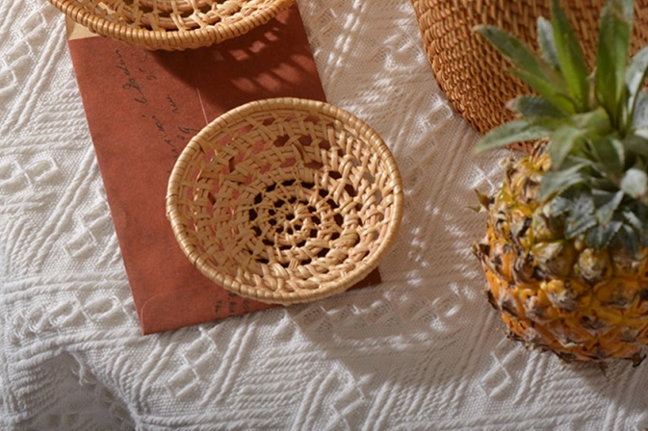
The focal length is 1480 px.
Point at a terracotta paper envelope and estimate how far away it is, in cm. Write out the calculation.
Location: (161, 130)
Opposite edges: (143, 332), (195, 49)
Size in the image = sqrt((195 - 143)**2 + (332 - 49)**2) = 288 px
Physical size ~ 19.1 cm
Depth = focal length * physical size / size in the image = 1480 * 19.1 / 288 = 98.2 cm
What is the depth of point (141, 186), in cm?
96.0
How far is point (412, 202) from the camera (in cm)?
95.8
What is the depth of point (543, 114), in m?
0.780
